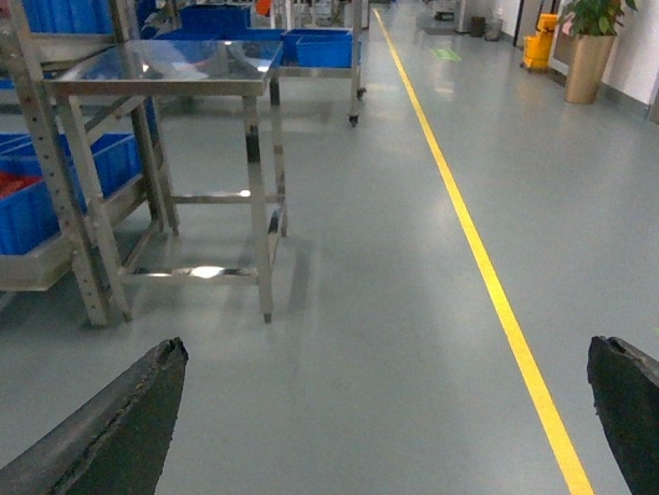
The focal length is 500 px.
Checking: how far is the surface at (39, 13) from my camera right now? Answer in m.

about 1.45 m

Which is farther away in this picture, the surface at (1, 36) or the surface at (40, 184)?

the surface at (40, 184)

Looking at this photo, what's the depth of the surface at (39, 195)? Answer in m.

about 1.40 m

